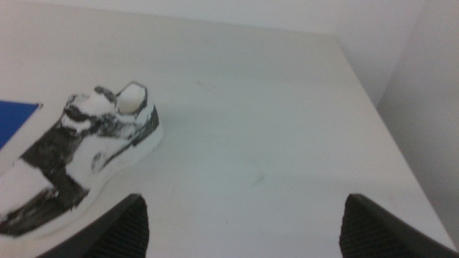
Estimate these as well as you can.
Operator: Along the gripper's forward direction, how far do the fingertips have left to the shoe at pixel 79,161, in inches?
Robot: 5.1 in
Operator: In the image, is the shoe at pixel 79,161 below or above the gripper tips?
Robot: above
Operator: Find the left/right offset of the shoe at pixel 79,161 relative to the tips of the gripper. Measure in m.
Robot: left by 0.125 m
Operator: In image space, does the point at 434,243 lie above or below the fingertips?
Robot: below
